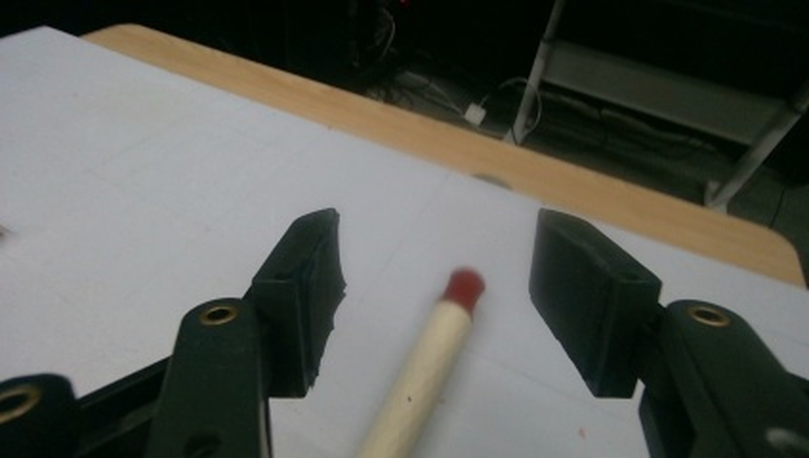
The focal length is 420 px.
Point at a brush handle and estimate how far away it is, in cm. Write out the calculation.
Location: (426, 367)
Opposite edges: (407, 359), (446, 380)
Span in pixels = sqrt((446 - 407)**2 + (380 - 359)**2) = 44 px
Physical span ~ 2.2 cm
Depth = focal length * physical span / span in pixels = 420 * 2.2 / 44 = 21.0 cm
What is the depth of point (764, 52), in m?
1.182
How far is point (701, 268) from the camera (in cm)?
29.1
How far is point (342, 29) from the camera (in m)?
1.474
